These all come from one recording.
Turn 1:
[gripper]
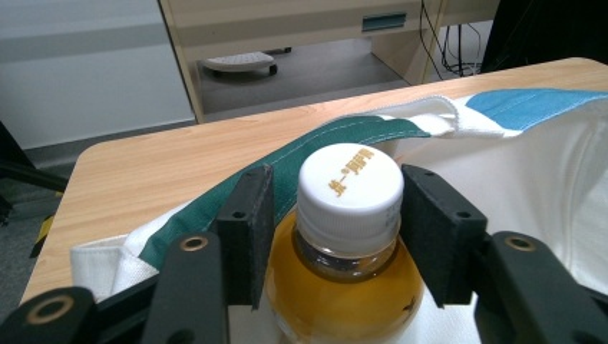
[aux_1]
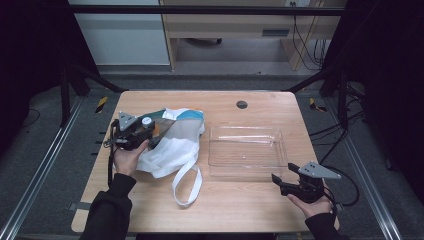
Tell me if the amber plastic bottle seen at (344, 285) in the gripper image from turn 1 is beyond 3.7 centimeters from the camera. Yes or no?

yes

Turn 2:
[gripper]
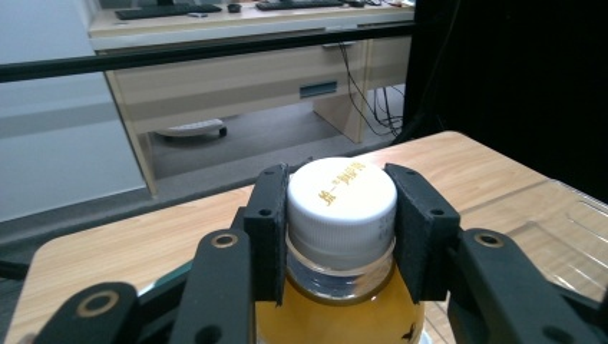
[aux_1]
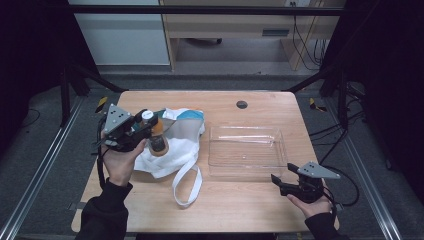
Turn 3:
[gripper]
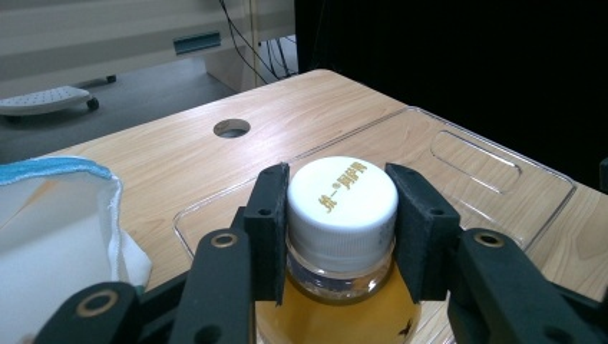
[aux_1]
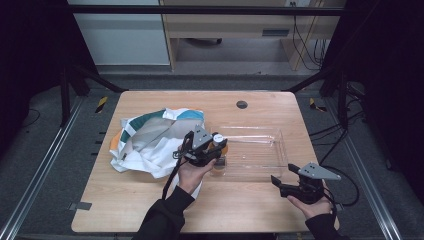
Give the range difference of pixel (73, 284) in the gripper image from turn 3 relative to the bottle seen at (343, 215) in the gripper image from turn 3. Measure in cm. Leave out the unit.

9.4

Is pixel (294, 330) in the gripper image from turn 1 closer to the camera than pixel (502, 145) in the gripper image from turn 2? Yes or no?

yes

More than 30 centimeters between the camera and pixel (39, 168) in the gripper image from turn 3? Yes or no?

no

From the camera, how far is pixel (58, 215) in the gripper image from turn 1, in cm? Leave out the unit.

29.9

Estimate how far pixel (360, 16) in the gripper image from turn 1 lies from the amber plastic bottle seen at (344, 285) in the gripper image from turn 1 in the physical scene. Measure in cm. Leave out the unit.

147.8

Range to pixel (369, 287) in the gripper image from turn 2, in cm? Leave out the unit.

8.7

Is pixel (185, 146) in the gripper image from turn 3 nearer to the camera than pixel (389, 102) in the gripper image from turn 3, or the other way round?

pixel (185, 146) in the gripper image from turn 3

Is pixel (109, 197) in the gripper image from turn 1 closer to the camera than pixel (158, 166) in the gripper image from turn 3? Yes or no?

yes

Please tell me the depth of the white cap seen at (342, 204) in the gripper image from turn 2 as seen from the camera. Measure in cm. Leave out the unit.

8.4

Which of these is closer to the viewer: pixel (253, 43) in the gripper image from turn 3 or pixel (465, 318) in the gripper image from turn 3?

pixel (465, 318) in the gripper image from turn 3

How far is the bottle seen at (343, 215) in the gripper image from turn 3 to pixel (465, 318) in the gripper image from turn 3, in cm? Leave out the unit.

3.5

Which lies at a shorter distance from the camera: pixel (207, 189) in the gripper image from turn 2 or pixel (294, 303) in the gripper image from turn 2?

pixel (294, 303) in the gripper image from turn 2

